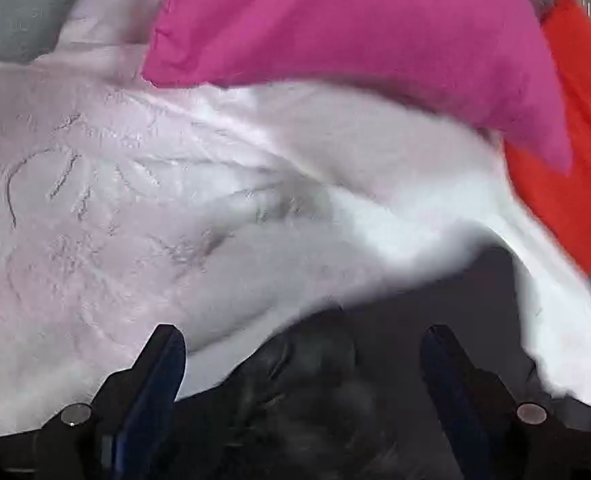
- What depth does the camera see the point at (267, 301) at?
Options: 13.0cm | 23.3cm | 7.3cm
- 23.3cm
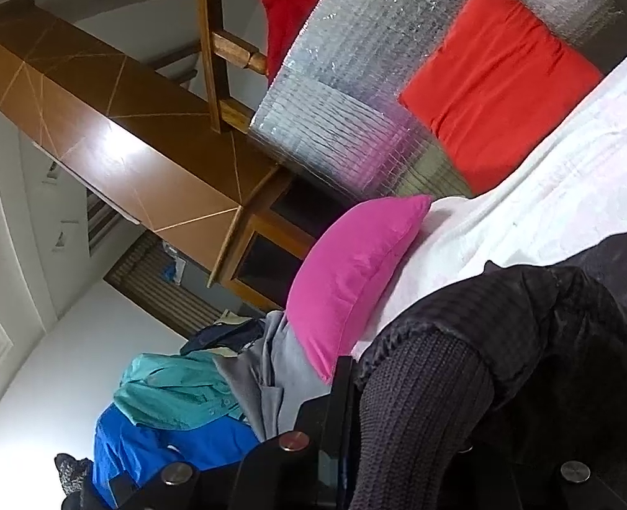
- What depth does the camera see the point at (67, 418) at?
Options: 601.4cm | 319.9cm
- 319.9cm
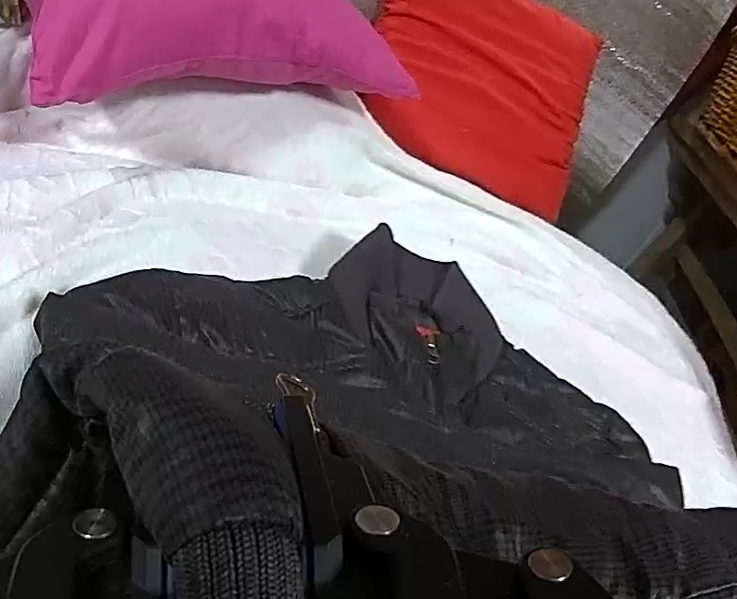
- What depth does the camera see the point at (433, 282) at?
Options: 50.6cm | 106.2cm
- 50.6cm
